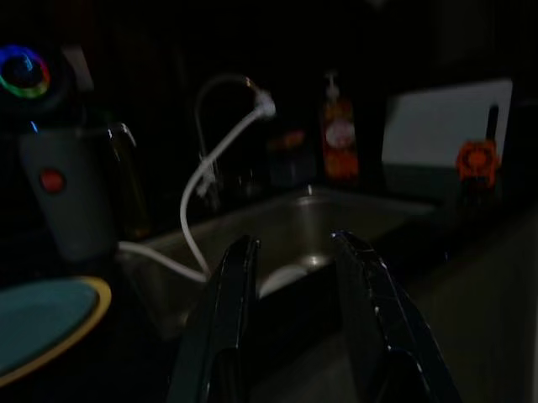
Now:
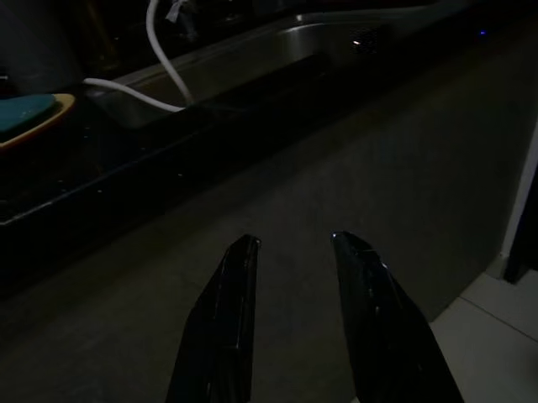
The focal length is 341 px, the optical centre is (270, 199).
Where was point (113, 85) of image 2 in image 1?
[142, 250]
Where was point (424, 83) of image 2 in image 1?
[420, 286]
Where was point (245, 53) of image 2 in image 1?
[261, 220]
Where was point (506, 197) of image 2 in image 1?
[519, 375]
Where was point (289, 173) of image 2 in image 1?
[295, 381]
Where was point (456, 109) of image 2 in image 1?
[452, 302]
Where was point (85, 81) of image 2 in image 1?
[118, 245]
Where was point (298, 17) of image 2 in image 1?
[309, 190]
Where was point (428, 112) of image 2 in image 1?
[426, 309]
